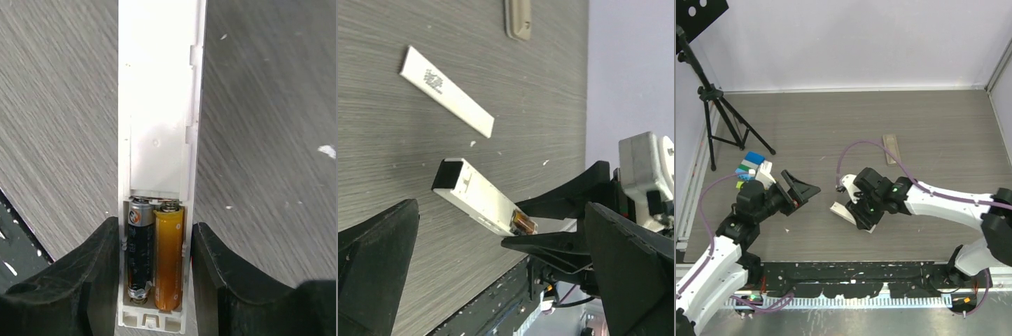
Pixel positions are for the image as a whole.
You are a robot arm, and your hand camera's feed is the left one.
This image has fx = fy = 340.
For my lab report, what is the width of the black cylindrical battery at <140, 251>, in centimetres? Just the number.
1.1
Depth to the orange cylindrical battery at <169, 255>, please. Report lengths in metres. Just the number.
0.129
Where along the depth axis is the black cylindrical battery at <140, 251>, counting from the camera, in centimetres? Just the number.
13.1
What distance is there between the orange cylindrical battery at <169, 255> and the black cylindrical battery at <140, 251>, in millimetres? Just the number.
12
